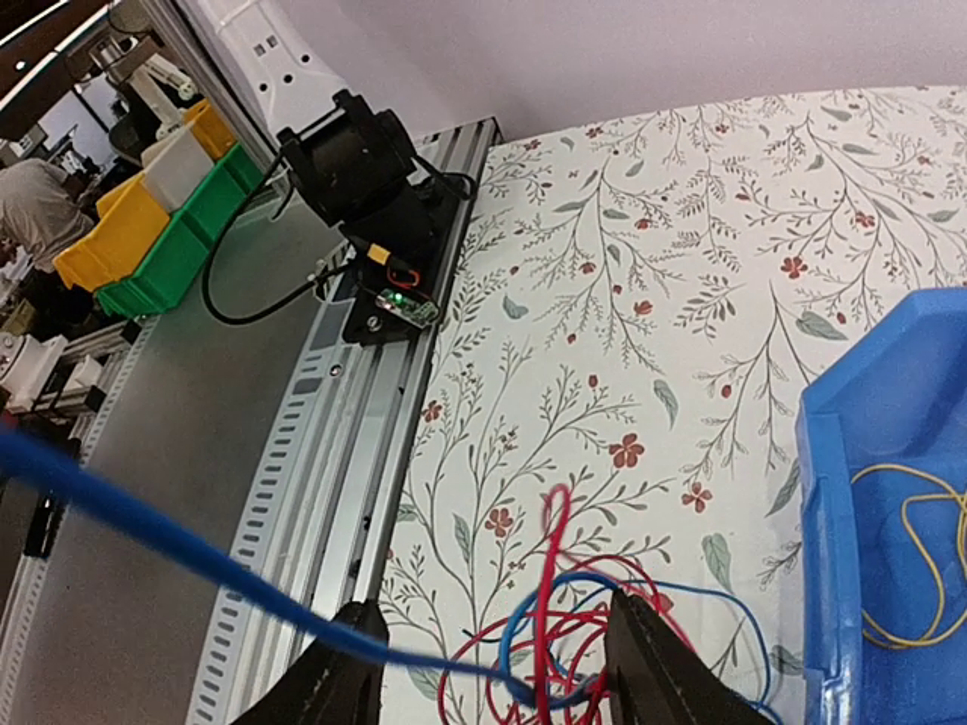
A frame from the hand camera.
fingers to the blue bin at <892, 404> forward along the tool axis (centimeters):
7.5
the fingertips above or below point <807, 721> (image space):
above
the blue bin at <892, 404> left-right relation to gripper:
right
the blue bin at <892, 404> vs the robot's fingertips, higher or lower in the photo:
higher
